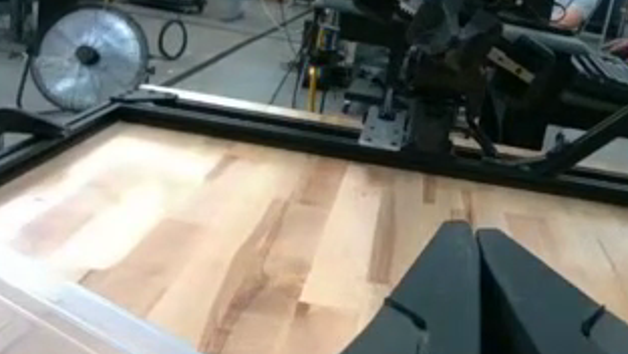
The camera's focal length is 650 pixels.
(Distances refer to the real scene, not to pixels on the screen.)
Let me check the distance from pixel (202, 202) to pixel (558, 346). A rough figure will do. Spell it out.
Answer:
sixty-four centimetres
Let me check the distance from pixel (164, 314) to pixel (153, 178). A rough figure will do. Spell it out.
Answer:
twenty-seven centimetres
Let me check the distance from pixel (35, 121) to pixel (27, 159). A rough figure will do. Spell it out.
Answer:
six centimetres
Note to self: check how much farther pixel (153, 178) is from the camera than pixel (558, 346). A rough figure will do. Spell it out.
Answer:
sixty-seven centimetres
